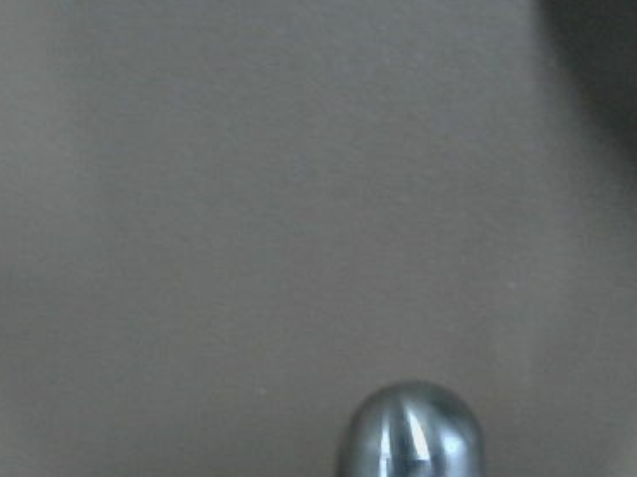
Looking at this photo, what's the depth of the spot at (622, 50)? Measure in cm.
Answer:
It's about 13.8 centimetres away.
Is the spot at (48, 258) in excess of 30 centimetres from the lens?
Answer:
no
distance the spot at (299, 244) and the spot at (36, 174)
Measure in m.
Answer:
Approximately 0.050 metres.
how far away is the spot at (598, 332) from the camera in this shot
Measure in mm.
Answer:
Approximately 145 millimetres.
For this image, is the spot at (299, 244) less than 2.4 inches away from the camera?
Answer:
no
